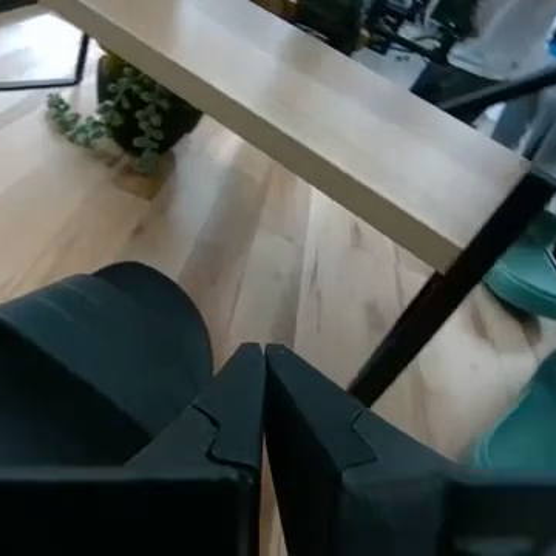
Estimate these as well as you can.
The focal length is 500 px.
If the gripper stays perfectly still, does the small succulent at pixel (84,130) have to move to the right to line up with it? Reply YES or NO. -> YES
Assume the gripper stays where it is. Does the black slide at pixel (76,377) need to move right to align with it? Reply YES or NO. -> YES
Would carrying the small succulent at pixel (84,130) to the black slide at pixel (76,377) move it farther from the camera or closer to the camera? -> closer
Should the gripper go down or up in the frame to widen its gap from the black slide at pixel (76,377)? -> up
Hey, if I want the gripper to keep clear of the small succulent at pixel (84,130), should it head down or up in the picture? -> down
